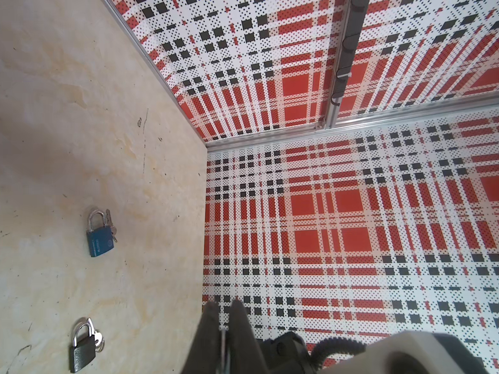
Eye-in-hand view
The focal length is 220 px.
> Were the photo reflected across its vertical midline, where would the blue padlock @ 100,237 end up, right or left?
Right
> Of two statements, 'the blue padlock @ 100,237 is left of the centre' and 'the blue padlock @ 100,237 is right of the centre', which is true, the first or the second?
The first
